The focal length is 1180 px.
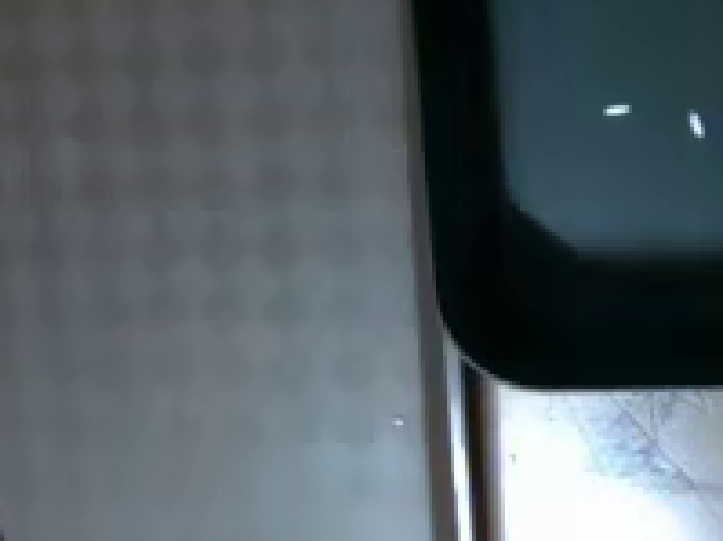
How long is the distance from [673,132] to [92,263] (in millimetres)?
168

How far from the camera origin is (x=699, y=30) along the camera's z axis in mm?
282

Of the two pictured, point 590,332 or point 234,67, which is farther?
point 234,67

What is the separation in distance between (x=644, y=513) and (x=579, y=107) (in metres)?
0.112

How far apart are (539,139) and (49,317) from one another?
153 mm

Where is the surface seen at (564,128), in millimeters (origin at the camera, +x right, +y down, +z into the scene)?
(53, -37, 300)

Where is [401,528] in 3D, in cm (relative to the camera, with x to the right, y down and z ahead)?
(1.3, 7.2, 34.2)

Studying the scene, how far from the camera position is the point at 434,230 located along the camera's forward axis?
292 millimetres

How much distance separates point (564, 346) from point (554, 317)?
0.013 meters

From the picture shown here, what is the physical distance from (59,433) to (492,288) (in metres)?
0.142

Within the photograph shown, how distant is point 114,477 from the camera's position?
1.205 feet

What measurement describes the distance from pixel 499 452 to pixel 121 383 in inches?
4.38

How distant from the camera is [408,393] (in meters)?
0.331

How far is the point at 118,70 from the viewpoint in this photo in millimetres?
335

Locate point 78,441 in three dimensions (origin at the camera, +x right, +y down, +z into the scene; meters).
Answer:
(-0.080, 0.049, 0.368)

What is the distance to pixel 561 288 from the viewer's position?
30.9 cm

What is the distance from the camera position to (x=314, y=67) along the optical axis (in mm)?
317

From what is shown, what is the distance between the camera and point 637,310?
0.993 feet

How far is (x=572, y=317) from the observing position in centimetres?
30.7
